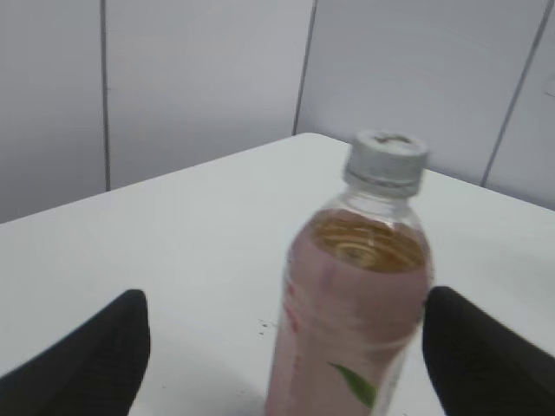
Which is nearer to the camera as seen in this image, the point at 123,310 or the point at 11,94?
the point at 123,310

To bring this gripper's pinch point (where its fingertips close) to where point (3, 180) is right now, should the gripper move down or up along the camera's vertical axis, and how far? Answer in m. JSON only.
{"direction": "up", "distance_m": 0.051}

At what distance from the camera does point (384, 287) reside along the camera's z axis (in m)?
0.155

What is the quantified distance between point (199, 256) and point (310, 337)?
0.905 feet

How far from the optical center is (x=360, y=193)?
15.9 cm

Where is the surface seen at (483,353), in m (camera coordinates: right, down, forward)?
(0.042, 0.033, 0.089)

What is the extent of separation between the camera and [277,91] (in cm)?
82.9

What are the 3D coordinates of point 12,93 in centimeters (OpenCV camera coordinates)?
(-29.3, -11.1, 47.6)

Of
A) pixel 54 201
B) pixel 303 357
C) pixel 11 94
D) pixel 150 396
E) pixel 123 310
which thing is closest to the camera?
pixel 123 310

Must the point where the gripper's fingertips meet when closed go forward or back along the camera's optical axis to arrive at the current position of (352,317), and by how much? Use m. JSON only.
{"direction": "forward", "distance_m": 0.038}

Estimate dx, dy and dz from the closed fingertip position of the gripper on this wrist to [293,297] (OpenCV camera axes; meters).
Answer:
(0.004, 0.005, 0.048)

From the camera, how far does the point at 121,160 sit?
65.0cm

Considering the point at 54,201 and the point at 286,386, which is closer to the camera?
the point at 286,386

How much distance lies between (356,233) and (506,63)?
60.4 centimetres

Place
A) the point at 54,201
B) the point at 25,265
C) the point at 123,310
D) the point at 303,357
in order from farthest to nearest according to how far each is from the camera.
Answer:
the point at 54,201 > the point at 25,265 > the point at 303,357 > the point at 123,310

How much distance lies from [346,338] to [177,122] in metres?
0.590

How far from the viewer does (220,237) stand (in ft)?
1.523

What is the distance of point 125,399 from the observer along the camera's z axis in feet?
0.340

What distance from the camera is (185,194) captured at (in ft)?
1.787

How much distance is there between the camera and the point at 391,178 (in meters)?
0.153

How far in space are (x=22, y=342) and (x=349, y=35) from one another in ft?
2.277

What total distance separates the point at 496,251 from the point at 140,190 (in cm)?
43.7

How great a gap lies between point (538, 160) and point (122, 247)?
59.6cm

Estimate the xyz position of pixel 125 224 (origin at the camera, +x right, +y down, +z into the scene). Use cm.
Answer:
(-16.5, 3.3, 46.5)

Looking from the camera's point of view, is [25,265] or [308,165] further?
[308,165]

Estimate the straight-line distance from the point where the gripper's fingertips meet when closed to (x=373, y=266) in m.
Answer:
0.048

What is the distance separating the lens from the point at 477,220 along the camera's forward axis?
1.875ft
